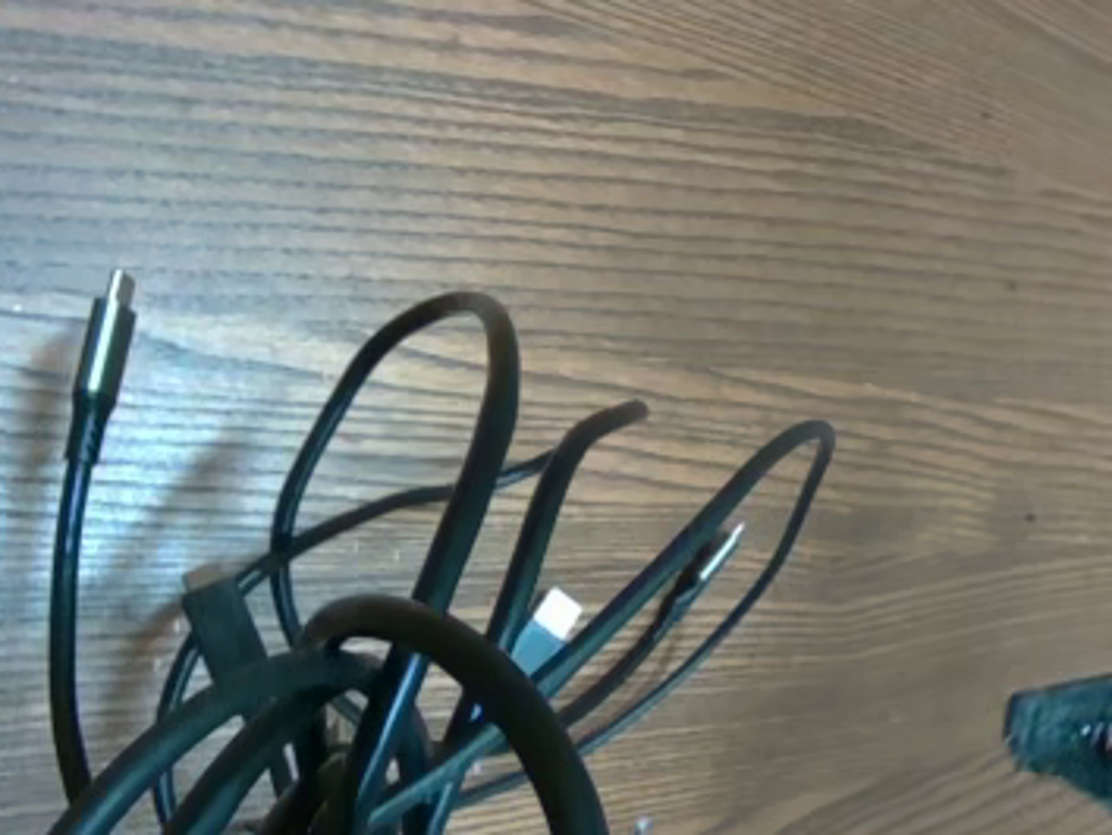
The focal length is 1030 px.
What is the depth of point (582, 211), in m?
0.354
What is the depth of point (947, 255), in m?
0.474
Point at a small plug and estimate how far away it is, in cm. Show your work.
Location: (111, 331)
Opposite edges: (80, 458), (124, 272)
Apparent size = sqrt((124 - 80)^2 + (458 - 272)^2) = 191 px
Real size ≈ 5.0 cm
Depth = focal length * real size / apparent size = 1030 * 5.0 / 191 = 27.0 cm
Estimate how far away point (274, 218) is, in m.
0.290
